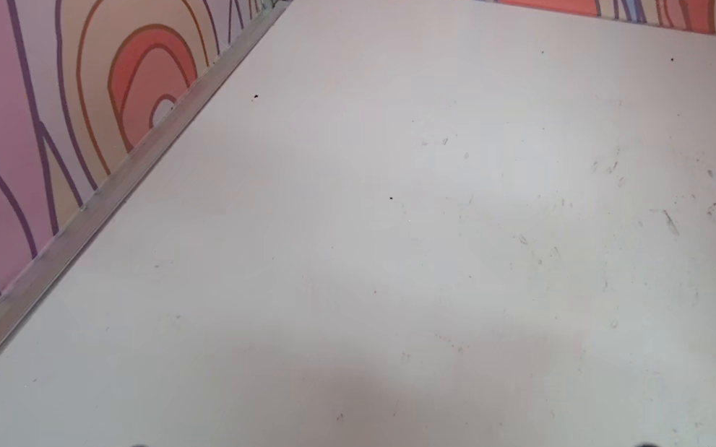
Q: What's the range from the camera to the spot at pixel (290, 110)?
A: The camera is 336 mm from the spot at pixel (290, 110).
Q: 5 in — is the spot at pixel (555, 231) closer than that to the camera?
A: nope
